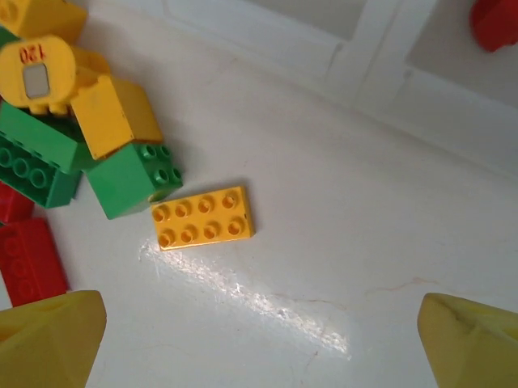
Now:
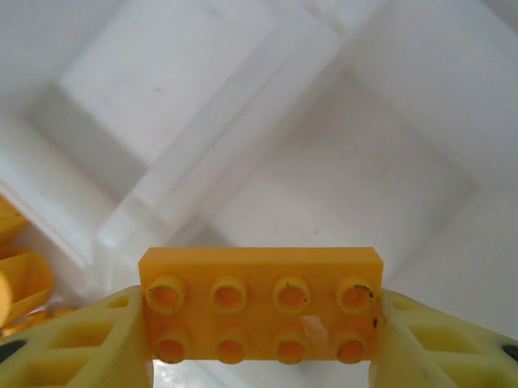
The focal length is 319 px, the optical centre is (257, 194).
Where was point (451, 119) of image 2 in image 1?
out of view
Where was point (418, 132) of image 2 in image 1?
out of view
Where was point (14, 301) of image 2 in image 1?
[79, 69]
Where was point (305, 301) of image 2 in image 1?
moved
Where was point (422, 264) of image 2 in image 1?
out of view
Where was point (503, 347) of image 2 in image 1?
on the gripper
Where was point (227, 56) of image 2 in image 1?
out of view
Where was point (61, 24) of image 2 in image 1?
out of view
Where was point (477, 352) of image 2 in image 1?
on the gripper
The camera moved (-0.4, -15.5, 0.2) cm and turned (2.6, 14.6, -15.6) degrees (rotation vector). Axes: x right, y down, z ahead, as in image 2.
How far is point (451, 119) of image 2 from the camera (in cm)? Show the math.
Same point in image 1: out of view, so can't triangulate
Depth ≈ 17.1 cm
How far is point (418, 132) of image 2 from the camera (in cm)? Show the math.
Same point in image 1: out of view, so can't triangulate
Depth ≈ 17.3 cm
